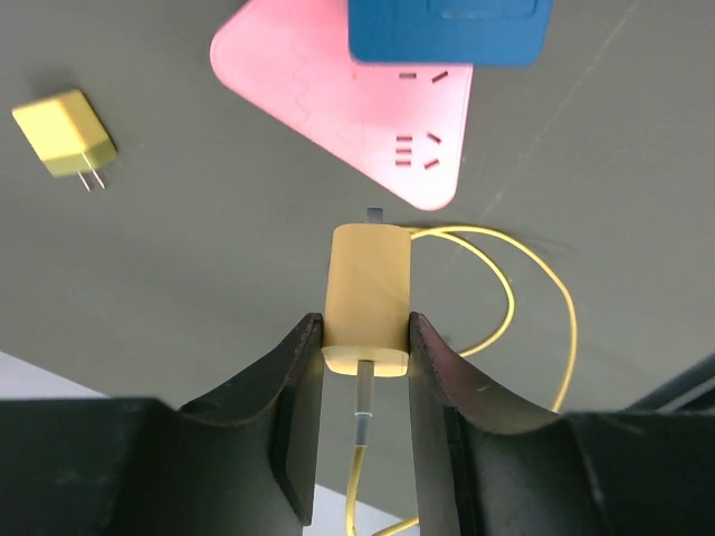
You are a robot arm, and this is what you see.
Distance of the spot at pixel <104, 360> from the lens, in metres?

approximately 0.479 metres

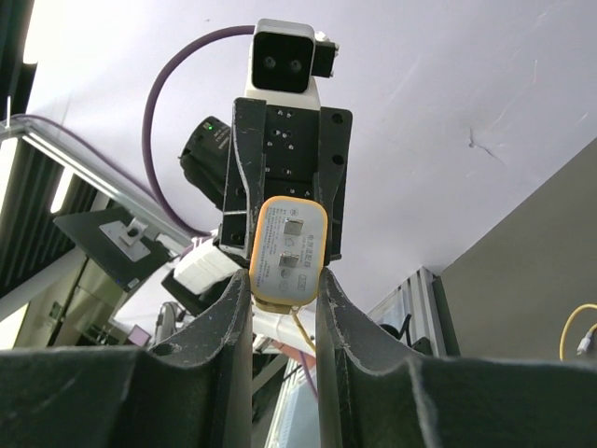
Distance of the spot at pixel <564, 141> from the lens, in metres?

approximately 0.635 metres

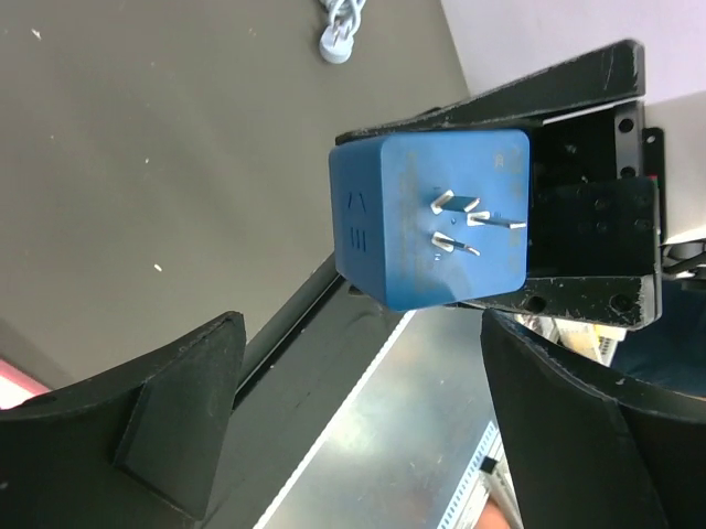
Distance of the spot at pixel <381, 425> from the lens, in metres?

approximately 0.592 metres

